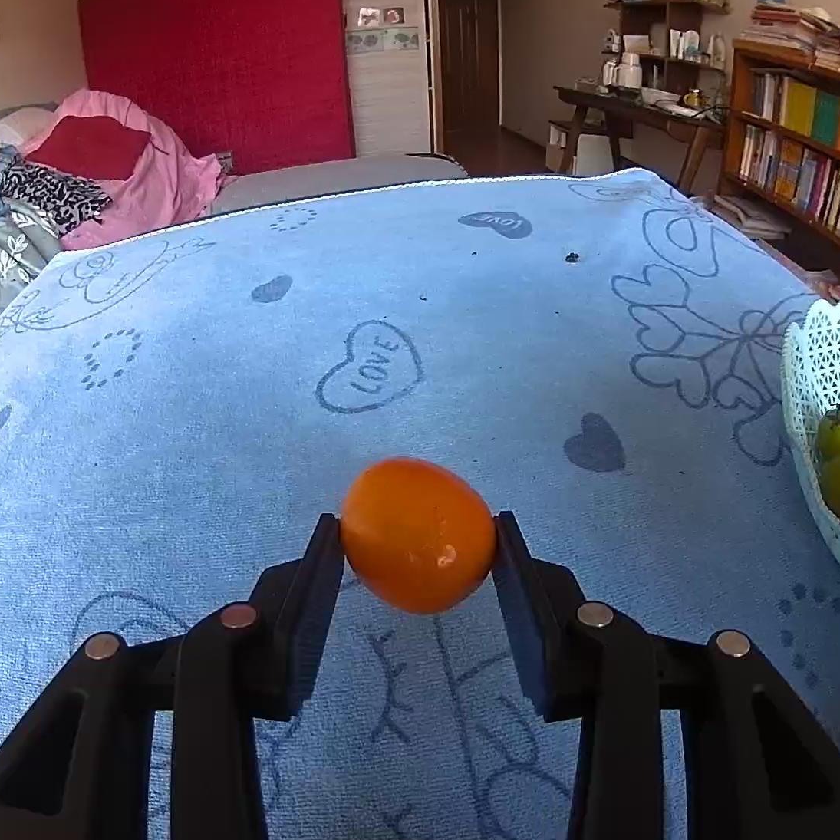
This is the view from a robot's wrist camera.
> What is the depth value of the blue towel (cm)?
Approx. 25.8 cm
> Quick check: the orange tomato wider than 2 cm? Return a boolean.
True
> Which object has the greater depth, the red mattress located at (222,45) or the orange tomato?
The red mattress
